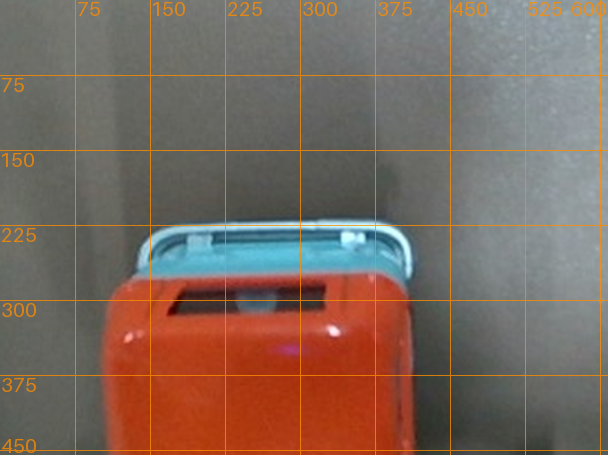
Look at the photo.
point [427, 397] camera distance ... 7.0 in
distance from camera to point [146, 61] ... 6.7 in
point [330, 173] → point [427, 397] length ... 2.0 in
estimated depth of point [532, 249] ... 6.7 in
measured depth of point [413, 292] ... 6.8 in
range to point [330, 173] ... 6.7 in
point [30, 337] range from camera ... 7.2 in
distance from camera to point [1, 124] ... 6.9 in
